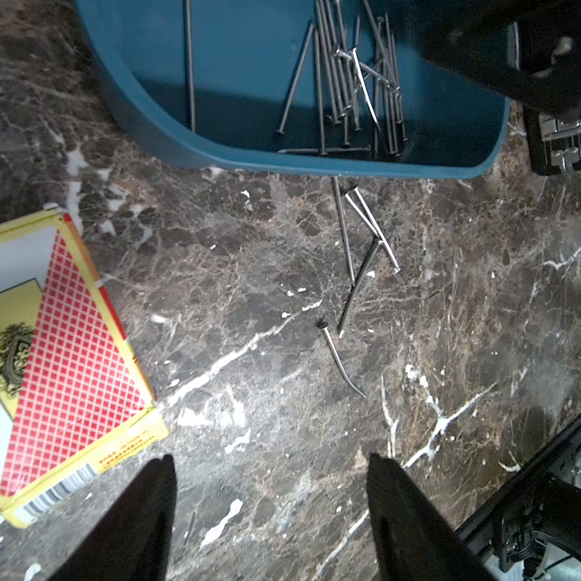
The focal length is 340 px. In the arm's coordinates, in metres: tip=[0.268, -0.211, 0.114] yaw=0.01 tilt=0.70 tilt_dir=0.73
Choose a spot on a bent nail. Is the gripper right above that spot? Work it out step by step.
Bent nail: at (339, 362)
Spot straight below the gripper: (172, 378)
Error right in the image: about 0.115 m
Error up in the image: about -0.007 m, after correcting for the viewing angle (in raw pixels, the point is above the landing spot)
Image right, in the arm's axes = (cos(yaw), sin(yaw)) = (cos(0.01), sin(0.01)) = (1.000, 0.010)
Image up, in the arm's axes = (-sin(yaw), cos(yaw)) = (-0.010, 1.000)
Move = error right * image right + error up * image up = 0.115 * (1.000, 0.010) + (-0.007) * (-0.010, 1.000) = (0.115, -0.006) m
Target = tip + move = (0.268, -0.211) + (0.115, -0.006) = (0.383, -0.217) m
Length of the move = sqrt(0.115^2 + (-0.006)^2) = 0.115 m
Lined up (within 0.02 m)? 0.115 >= 0.02, so no
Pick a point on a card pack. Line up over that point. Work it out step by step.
Card pack: at (9, 365)
Spot straight below the gripper: (172, 378)
Error right in the image: about -0.067 m
Error up in the image: about 0.020 m
Image right, in the arm's axes = (cos(yaw), sin(yaw)) = (cos(0.01), sin(0.01)) = (1.000, 0.010)
Image up, in the arm's axes = (-sin(yaw), cos(yaw)) = (-0.010, 1.000)
Move = error right * image right + error up * image up = -0.067 * (1.000, 0.010) + 0.020 * (-0.010, 1.000) = (-0.067, 0.019) m
Target = tip + move = (0.268, -0.211) + (-0.067, 0.019) = (0.201, -0.192) m
Length of the move = sqrt((-0.067)^2 + 0.019^2) = 0.070 m
Already lined up (within 0.02 m)? 0.070 >= 0.02, so no
